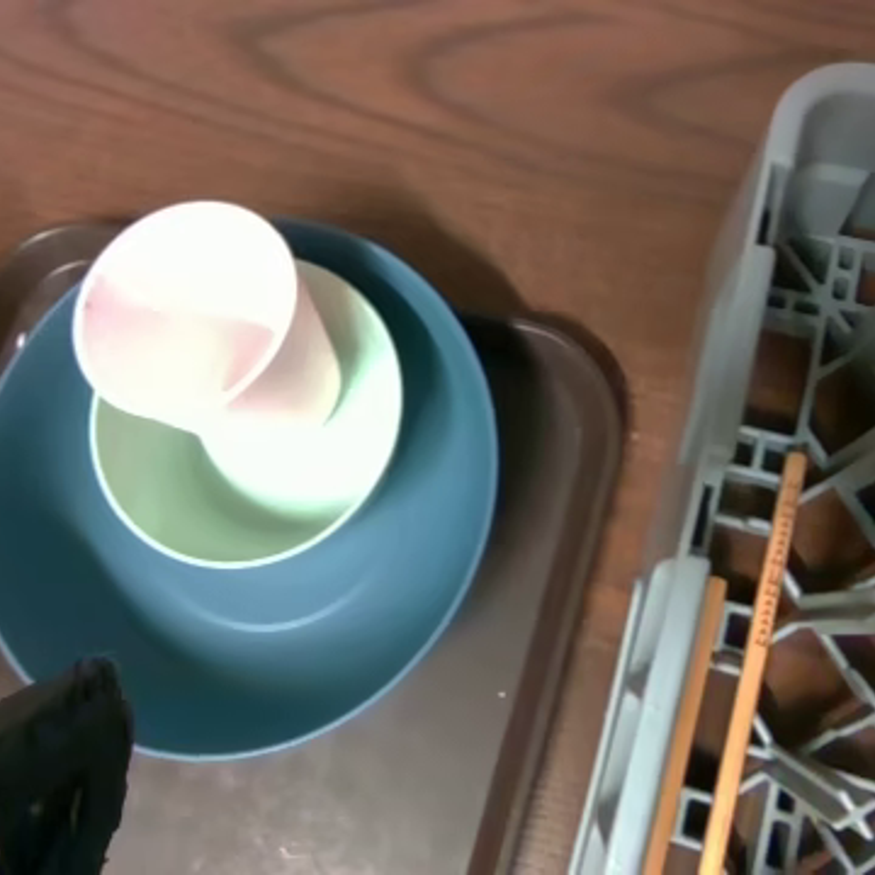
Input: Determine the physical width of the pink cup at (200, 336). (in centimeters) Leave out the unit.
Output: 8.0
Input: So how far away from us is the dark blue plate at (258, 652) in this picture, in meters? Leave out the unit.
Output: 0.314
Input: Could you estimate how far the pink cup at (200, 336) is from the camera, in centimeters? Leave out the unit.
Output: 28.2
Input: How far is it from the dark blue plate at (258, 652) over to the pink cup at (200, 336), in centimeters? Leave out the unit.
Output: 12.6
